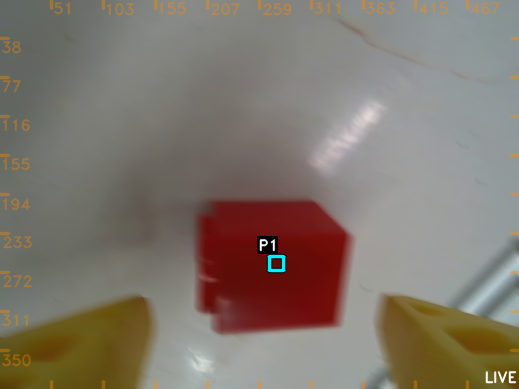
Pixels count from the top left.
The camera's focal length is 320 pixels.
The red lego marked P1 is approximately 4cm in width.
